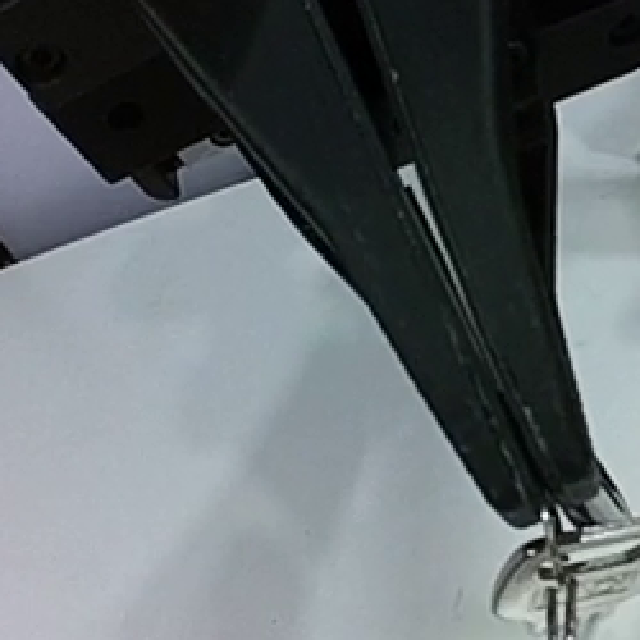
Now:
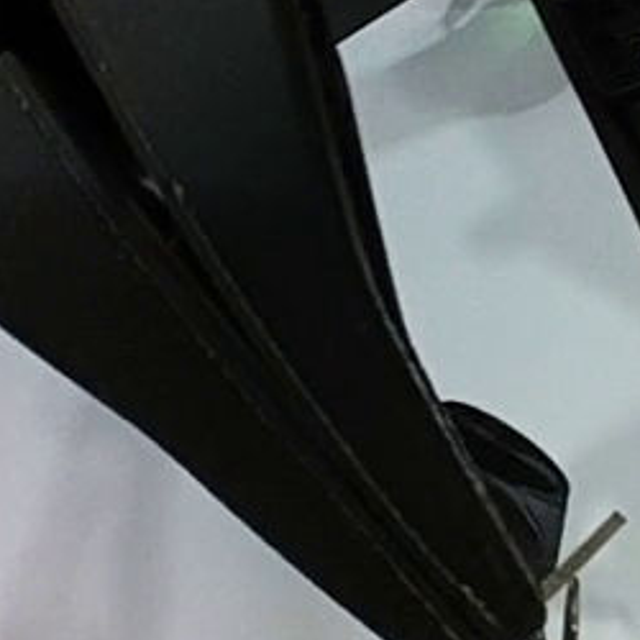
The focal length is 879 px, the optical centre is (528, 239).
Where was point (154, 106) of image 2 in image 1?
moved
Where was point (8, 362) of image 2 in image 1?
[165, 418]
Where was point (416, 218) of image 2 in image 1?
[581, 354]
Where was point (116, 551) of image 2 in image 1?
[243, 613]
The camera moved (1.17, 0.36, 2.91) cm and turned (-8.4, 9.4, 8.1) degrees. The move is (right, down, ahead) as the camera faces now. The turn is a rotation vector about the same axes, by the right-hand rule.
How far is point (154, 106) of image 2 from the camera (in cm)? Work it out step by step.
In image 1: it moved, so can't triangulate
Depth ≈ 5.8 cm
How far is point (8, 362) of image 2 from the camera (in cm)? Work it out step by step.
In image 1: (165, 418)
Lens distortion: too large to triangulate
Depth ≈ 48.3 cm
